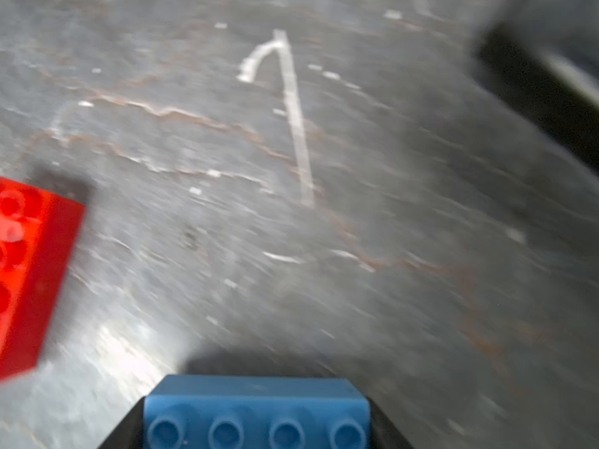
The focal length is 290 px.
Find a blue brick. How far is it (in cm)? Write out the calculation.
Location: (249, 439)
Opposite edges: (145, 438), (367, 438)
Span in pixels = 367 - 145 = 222 px
True span ~ 5.4 cm
Distance = focal length * true span / span in pixels = 290 * 5.4 / 222 = 7.1 cm
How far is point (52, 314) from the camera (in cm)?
11.2
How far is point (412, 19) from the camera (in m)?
0.114
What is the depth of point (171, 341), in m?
0.108
